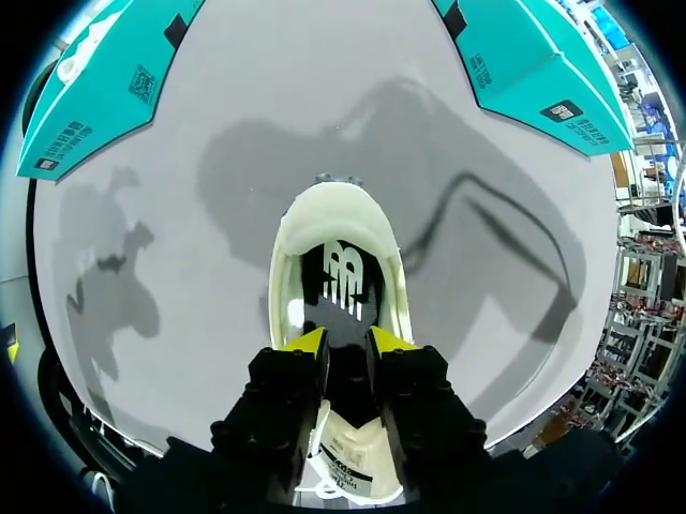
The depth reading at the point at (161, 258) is 7 inches.
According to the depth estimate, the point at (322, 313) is 6 inches from the camera.
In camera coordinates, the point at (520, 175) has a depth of 9 inches.
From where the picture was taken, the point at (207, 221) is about 7 inches away.
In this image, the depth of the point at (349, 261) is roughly 6 inches.
